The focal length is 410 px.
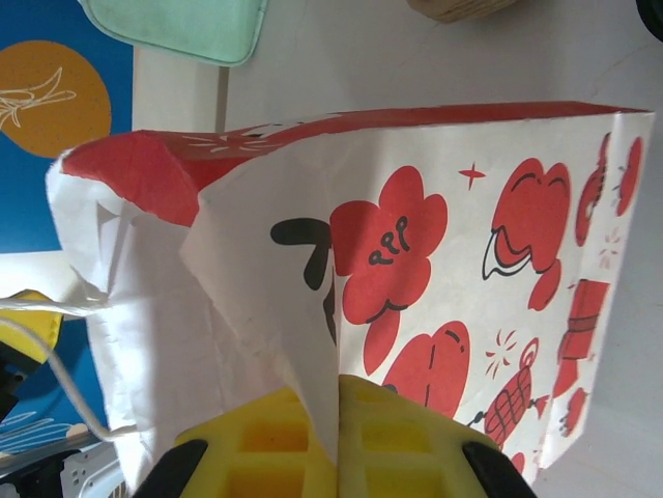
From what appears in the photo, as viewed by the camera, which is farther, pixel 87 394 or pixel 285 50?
pixel 87 394

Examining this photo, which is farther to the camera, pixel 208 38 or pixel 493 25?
pixel 208 38

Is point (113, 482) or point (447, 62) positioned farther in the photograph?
point (113, 482)

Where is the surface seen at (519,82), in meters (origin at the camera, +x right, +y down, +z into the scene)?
(0.150, -0.131, 0.319)

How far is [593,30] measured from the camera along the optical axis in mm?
280

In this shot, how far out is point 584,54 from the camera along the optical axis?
0.932ft

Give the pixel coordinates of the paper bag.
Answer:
(259,342)

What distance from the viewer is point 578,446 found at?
30.3 centimetres

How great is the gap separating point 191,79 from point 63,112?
0.691 ft

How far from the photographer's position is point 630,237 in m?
0.27

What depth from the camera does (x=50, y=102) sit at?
1.916ft

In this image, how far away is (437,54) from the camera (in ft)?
1.22

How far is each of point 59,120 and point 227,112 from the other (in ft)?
0.81

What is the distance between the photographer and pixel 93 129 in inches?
24.77

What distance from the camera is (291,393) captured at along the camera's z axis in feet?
0.26

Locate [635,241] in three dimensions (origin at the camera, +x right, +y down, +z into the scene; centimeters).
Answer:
(20.4, -0.5, 26.8)

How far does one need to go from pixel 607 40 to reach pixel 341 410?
32.3 centimetres

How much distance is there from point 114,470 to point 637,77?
2.169 ft
